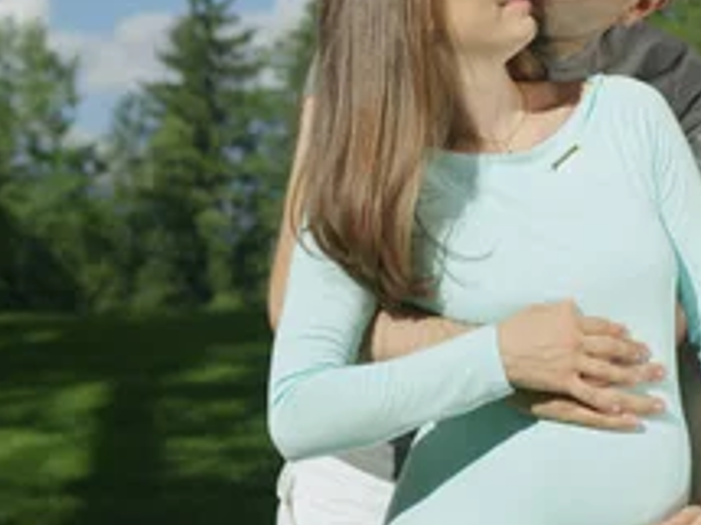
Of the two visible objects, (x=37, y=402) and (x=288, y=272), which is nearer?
(x=288, y=272)

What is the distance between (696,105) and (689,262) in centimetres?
105

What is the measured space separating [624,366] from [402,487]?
0.39 metres

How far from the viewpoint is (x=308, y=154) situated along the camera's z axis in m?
2.91

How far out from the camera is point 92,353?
67.7 feet

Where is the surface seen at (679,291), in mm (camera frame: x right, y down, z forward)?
(507, 47, 3131)

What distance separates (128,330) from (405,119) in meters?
19.8

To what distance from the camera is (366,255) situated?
9.10 feet

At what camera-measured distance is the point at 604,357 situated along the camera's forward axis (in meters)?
2.79

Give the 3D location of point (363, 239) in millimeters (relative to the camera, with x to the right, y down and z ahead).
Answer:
(18, -31, 2755)

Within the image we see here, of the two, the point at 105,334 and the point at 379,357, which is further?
the point at 105,334

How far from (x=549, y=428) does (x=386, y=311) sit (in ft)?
0.94

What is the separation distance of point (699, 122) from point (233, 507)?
32.3ft

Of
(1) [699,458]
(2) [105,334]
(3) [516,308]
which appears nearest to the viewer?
(3) [516,308]

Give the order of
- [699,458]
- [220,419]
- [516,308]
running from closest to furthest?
[516,308] < [699,458] < [220,419]

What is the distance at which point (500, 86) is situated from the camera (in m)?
3.00

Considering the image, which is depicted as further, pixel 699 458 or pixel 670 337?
pixel 699 458

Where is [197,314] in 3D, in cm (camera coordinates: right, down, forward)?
(-175, 59, 2396)

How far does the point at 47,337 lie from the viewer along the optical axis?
2209cm

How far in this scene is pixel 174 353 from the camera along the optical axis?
2025 centimetres

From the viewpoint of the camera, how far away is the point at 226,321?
76.4 feet

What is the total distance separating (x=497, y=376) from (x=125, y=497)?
11505 millimetres

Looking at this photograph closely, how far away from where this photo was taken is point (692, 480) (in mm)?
3285
